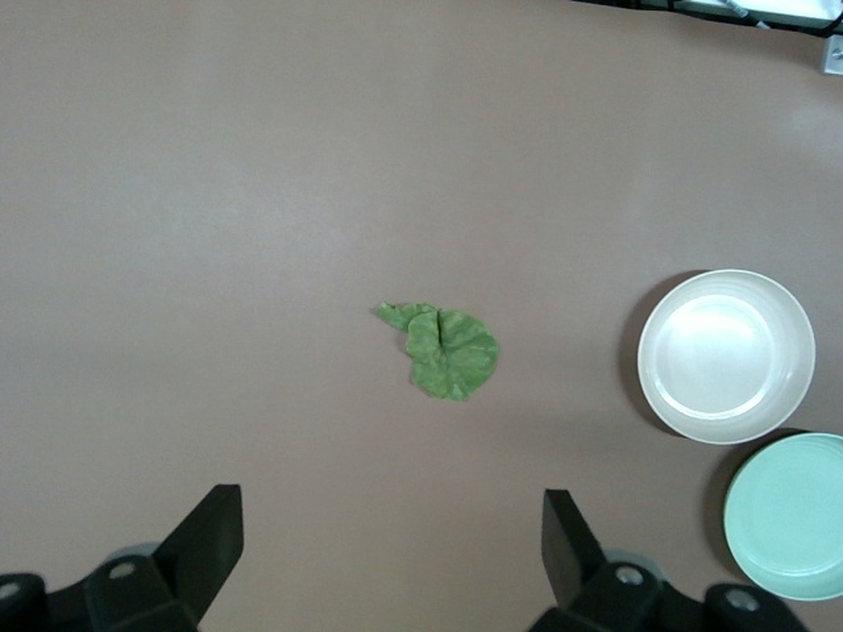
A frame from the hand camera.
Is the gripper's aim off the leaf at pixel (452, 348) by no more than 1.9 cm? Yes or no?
no
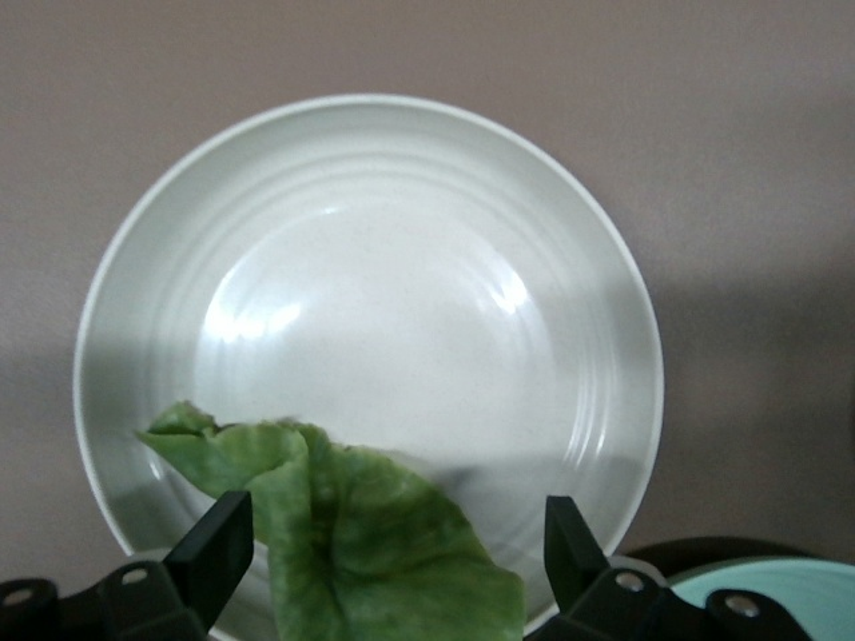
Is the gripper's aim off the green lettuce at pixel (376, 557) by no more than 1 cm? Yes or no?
no
